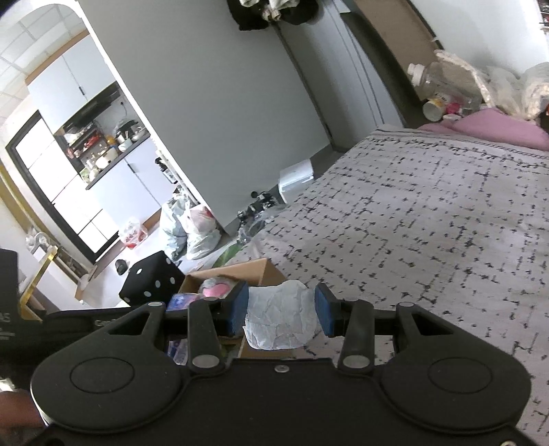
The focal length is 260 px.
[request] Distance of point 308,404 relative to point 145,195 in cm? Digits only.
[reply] 257.1
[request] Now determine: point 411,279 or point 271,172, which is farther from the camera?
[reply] point 271,172
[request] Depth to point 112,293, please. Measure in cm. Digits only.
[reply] 174.1
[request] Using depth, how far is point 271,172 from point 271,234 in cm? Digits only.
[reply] 106.2
